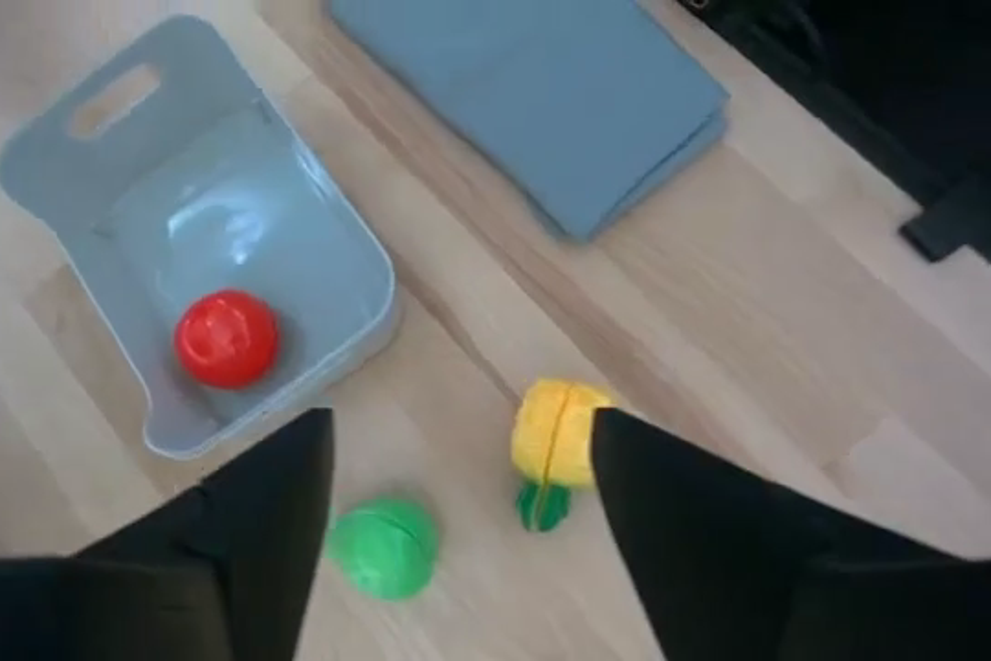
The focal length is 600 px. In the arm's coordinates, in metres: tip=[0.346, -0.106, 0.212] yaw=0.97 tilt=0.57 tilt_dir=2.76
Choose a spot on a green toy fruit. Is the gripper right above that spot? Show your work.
Green toy fruit: at (382, 538)
Spot straight below the gripper: (490, 455)
Error right in the picture ~ -0.050 m
Error up in the picture ~ -0.039 m
Picture right, in the arm's axes = (cos(yaw), sin(yaw)) = (cos(0.97), sin(0.97)) = (0.565, 0.825)
Picture up, in the arm's axes = (-sin(yaw), cos(yaw)) = (-0.825, 0.565)
Move = error right * picture right + error up * picture up = -0.050 * (0.565, 0.825) + (-0.039) * (-0.825, 0.565) = (0.004, -0.063) m
New position = tip + move = (0.346, -0.106) + (0.004, -0.063) = (0.350, -0.169) m
Distance to move = sqrt(0.004**2 + (-0.063)**2) = 0.063 m
Lined up (within 0.02 m)? 0.063 >= 0.02, so no
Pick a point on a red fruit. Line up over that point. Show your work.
Red fruit: at (228, 329)
Spot straight below the gripper: (490, 455)
Error right in the picture ~ -0.130 m
Error up in the picture ~ 0.062 m
Picture right, in the arm's axes = (cos(yaw), sin(yaw)) = (cos(0.97), sin(0.97)) = (0.565, 0.825)
Picture up, in the arm's axes = (-sin(yaw), cos(yaw)) = (-0.825, 0.565)
Move = error right * picture right + error up * picture up = -0.130 * (0.565, 0.825) + 0.062 * (-0.825, 0.565) = (-0.125, -0.072) m
New position = tip + move = (0.346, -0.106) + (-0.125, -0.072) = (0.221, -0.178) m
Distance to move = sqrt((-0.125)**2 + (-0.072)**2) = 0.144 m
Lined up to begin with (within 0.02 m)? 0.144 >= 0.02, so no
